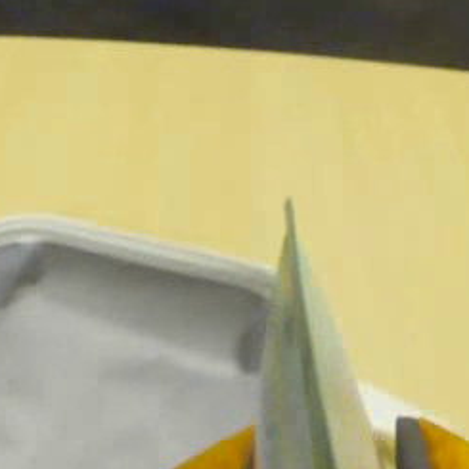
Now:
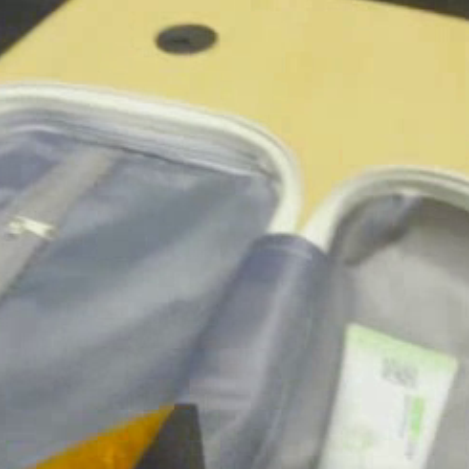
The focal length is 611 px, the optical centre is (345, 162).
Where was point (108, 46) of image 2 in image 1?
out of view
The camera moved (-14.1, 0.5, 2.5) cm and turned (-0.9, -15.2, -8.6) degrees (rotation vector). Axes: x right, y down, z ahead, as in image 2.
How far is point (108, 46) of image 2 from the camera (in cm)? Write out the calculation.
Same point in image 1: out of view, so can't triangulate
Depth ≈ 56.7 cm
